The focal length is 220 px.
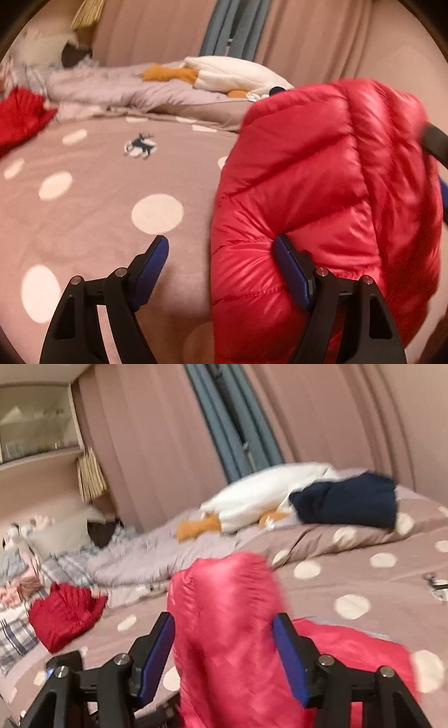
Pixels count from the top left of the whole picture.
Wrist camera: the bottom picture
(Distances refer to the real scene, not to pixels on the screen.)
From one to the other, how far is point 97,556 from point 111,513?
32.07 inches

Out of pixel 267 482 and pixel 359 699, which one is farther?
pixel 267 482

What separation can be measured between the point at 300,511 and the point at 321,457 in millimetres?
793

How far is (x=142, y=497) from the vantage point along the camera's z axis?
1.580m

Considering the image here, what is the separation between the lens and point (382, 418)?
2.986ft

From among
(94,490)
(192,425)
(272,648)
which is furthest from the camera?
(94,490)

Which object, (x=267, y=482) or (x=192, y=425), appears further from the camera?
(x=192, y=425)

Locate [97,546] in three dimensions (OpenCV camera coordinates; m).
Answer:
(-0.826, -0.013, 1.247)

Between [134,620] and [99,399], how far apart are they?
6.060 feet

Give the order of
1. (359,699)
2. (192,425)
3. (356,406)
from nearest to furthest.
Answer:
(359,699)
(356,406)
(192,425)

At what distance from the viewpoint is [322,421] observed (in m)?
1.047

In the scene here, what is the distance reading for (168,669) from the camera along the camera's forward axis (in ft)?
1.152

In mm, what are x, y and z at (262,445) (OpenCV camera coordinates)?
(229, -613, 1207)

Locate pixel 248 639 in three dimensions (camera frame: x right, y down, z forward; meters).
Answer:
(0.013, 0.051, 0.109)

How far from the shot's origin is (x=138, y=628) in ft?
1.703

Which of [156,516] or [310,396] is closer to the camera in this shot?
[310,396]

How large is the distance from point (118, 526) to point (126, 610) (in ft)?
3.392

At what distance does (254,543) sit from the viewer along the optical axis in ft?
1.890

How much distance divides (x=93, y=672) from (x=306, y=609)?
0.382m

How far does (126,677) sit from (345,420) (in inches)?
57.32

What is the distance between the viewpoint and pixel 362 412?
0.943m

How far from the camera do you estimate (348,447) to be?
106.0 centimetres

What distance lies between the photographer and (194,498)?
4.892 feet
